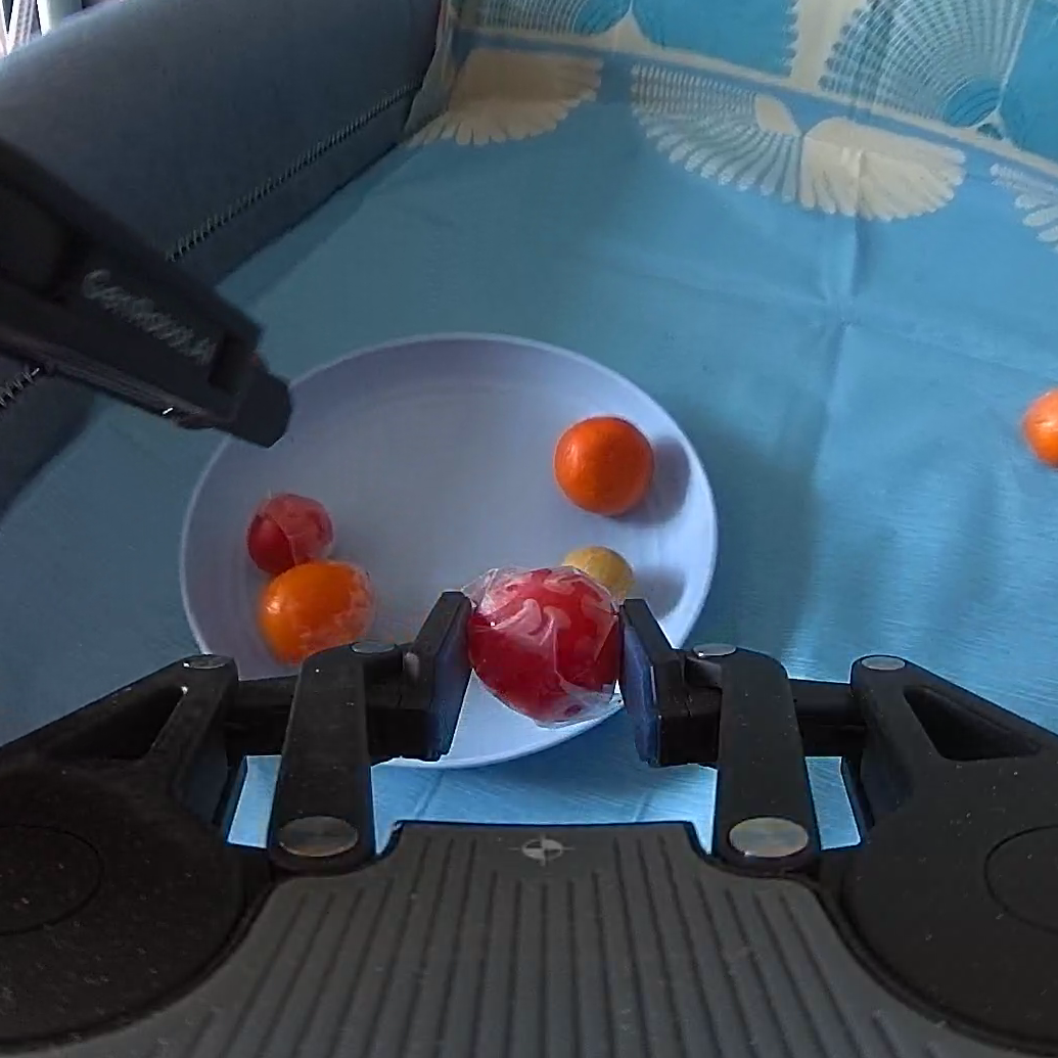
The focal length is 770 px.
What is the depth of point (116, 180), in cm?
33.2
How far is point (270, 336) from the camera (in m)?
0.369
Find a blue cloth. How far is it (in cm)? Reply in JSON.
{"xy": [849, 371], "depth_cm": 35.9}
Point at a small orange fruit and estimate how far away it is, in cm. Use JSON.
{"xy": [605, 458], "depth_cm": 28.2}
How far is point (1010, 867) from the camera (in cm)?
4.7
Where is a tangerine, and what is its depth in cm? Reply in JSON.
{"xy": [316, 606], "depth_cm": 23.7}
